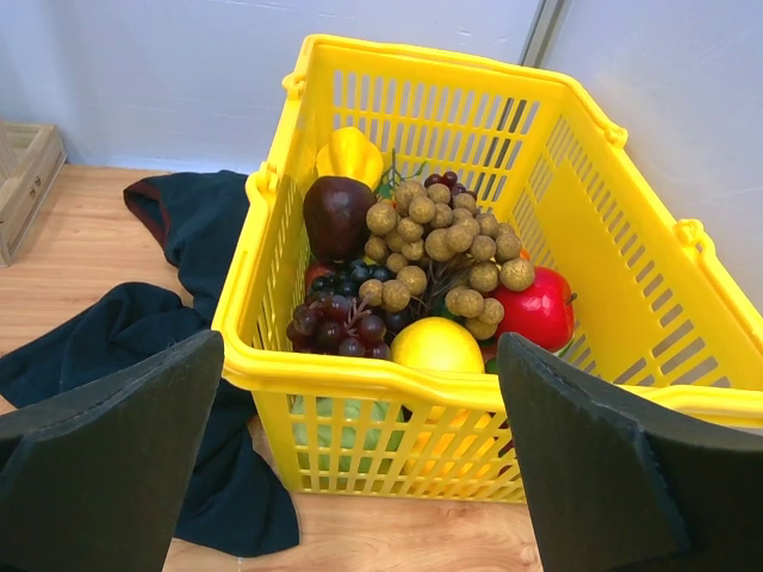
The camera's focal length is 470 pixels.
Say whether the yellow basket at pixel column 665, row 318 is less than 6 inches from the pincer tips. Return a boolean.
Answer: false
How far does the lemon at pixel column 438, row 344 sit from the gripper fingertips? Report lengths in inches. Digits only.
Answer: 8.6
